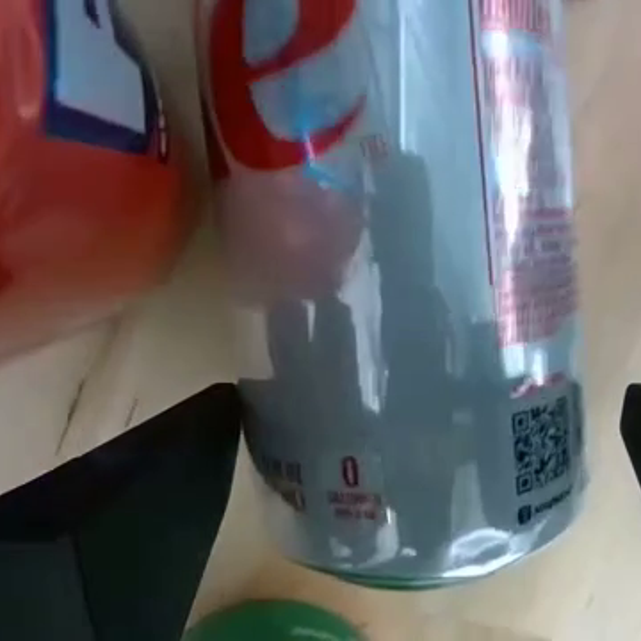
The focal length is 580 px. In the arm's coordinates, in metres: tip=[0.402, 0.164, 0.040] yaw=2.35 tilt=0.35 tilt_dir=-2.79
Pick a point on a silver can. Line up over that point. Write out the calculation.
Silver can: at (413, 305)
Where the gripper would land: (448, 414)
Error right in the picture ≈ -0.011 m
Error up in the picture ≈ 0.021 m
Picture right, in the arm's axes = (cos(yaw), sin(yaw)) = (cos(2.35), sin(2.35)) = (-0.703, 0.711)
Picture up, in the arm's axes = (-sin(yaw), cos(yaw)) = (-0.711, -0.703)
Move = error right × picture right + error up × picture up = -0.011 × (-0.703, 0.711) + 0.021 × (-0.711, -0.703) = (-0.007, -0.023) m
Target = tip + move = (0.402, 0.164) + (-0.007, -0.023) = (0.395, 0.141) m
Length of the move = √((-0.007)² + (-0.023)²) = 0.024 m
Lined up before the move (within 0.02 m)? 0.024 ≥ 0.02, so no
